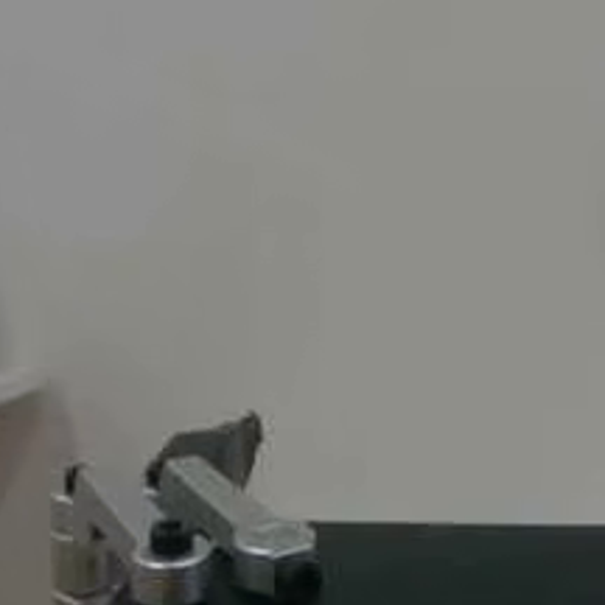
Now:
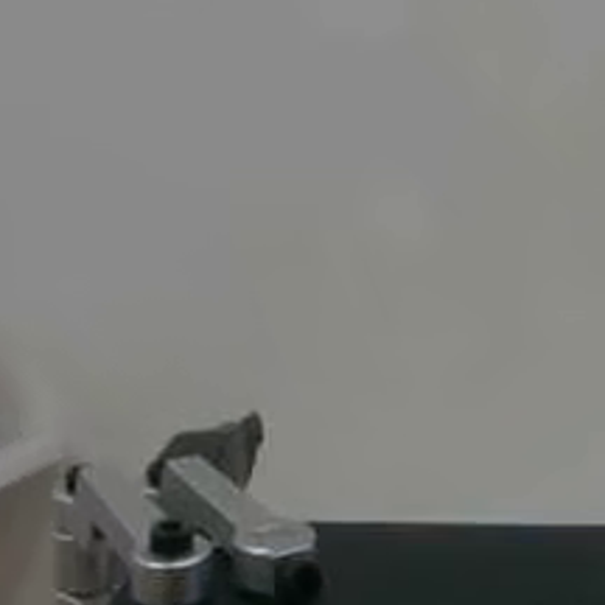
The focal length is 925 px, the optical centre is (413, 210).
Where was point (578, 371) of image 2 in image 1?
[553, 328]
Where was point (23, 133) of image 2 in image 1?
[17, 64]
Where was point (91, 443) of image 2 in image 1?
[75, 380]
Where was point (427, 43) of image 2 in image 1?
out of view
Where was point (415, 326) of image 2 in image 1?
[396, 275]
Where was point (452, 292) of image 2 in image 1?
[434, 244]
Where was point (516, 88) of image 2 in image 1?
[509, 45]
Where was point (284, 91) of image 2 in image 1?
[278, 35]
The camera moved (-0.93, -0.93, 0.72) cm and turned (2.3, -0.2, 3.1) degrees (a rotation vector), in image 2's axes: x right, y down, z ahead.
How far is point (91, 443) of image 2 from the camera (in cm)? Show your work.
Same point in image 1: (75, 380)
Lens distortion: small
With the camera's turn undone = (75, 380) rotated by (-2.3, 0.2, -3.1) degrees = (87, 437)
Disparity in y = 437 - 443 = -6 px, too small to triangulate
Depth ~ 76.0 cm
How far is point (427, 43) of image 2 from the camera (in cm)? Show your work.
Same point in image 1: out of view, so can't triangulate
Depth ~ 72.3 cm
